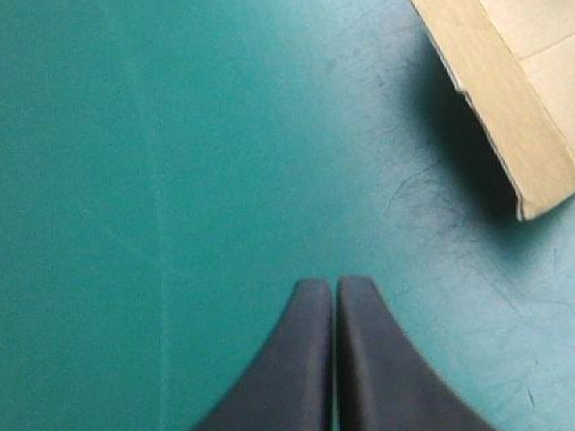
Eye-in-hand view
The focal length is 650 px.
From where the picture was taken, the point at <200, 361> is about 364mm away.
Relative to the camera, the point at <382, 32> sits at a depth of 389mm.
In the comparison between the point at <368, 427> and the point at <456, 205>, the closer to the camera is the point at <368, 427>.
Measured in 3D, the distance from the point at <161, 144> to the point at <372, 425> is 352mm.
